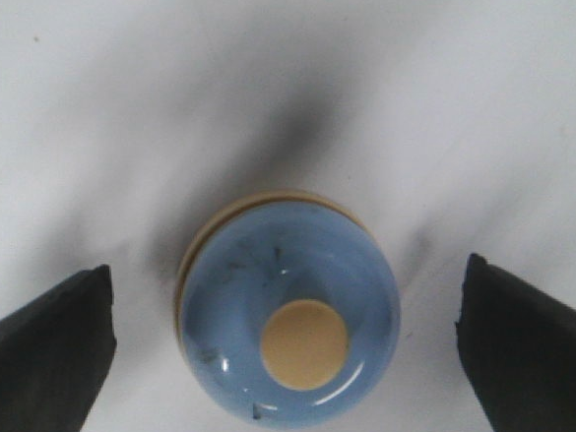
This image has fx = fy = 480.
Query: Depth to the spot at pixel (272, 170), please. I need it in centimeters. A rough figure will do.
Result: It's roughly 14 cm from the lens.
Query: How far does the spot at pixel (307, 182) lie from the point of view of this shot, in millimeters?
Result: 144 mm.
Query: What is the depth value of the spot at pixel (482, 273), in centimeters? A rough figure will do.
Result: I'd estimate 10 cm.
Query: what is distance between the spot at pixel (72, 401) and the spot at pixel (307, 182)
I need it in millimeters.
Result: Around 83 mm.
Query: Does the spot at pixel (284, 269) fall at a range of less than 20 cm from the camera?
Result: yes
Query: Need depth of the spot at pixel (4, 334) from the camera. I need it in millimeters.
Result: Looks like 73 mm.
